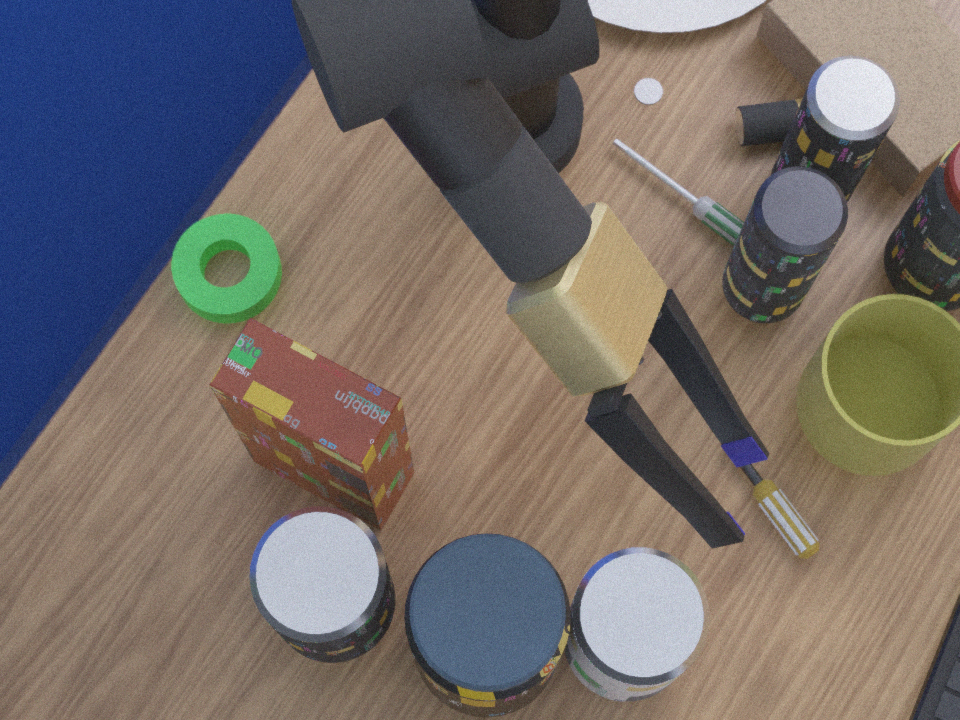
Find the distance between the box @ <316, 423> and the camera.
About 84.5 cm from the camera.
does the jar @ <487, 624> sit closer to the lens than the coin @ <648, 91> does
Yep.
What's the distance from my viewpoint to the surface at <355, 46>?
71.4 cm from the camera.
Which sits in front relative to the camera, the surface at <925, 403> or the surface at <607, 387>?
The surface at <607, 387>, by the look of it.
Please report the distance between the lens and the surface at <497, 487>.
About 101.8 cm from the camera.
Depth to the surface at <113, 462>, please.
Depth: 102.2 cm.
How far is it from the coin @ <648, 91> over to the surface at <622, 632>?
They're about 38.4 cm apart.
